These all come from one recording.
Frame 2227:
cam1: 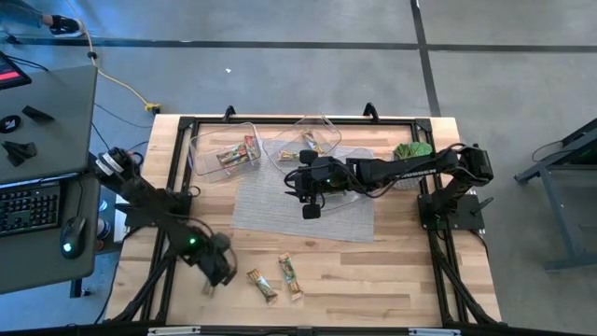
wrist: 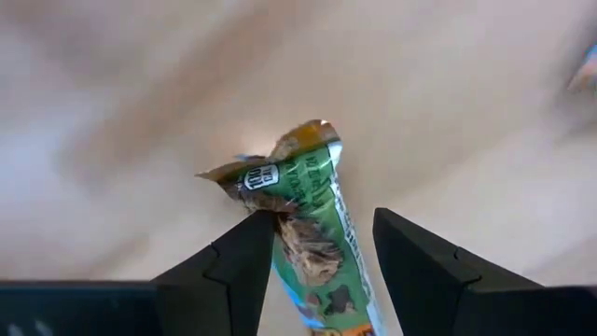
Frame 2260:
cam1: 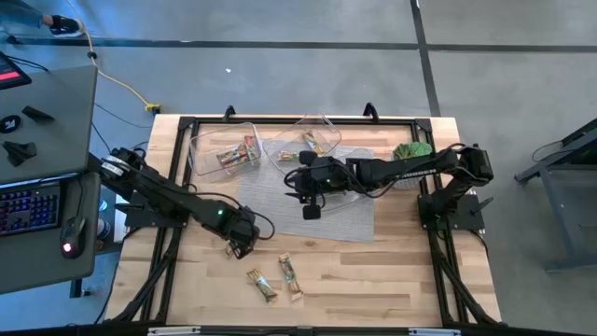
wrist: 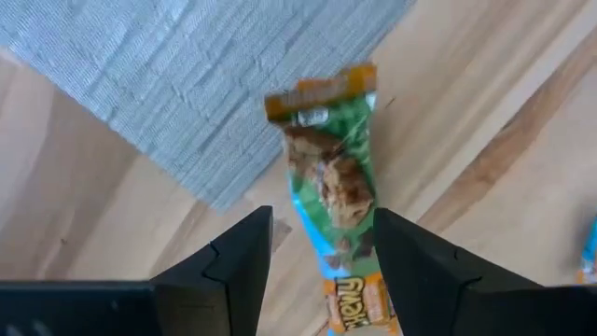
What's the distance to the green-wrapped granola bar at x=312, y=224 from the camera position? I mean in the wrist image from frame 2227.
0.103 m
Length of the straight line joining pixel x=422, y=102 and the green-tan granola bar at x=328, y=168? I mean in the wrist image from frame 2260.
0.050 m
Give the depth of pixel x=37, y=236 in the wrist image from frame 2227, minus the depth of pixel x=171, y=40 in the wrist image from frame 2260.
-0.024 m
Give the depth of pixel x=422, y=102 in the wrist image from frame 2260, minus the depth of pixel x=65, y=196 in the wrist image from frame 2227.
0.035 m
